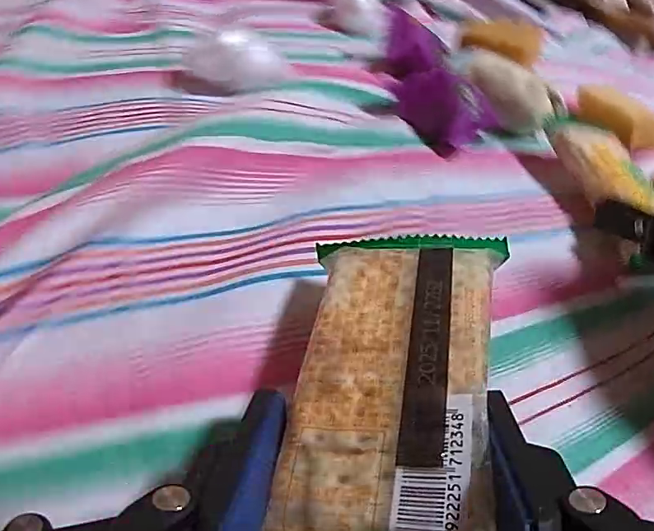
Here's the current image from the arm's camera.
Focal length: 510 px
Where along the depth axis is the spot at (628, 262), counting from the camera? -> The spot at (628, 262) sits about 22.1 centimetres away.
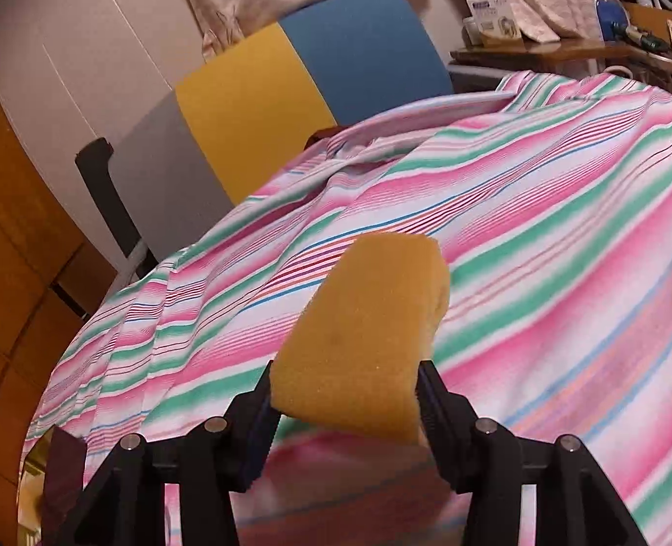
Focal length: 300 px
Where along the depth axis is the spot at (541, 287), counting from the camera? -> The spot at (541, 287) sits about 14.3 centimetres away.
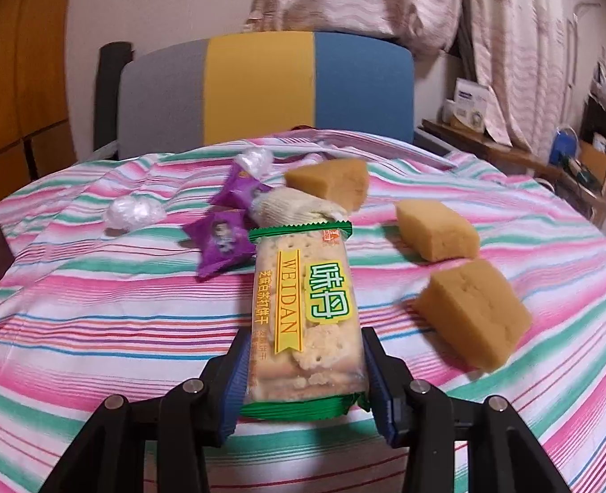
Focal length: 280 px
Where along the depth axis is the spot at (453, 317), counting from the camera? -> The spot at (453, 317) sits about 13.5 centimetres away.
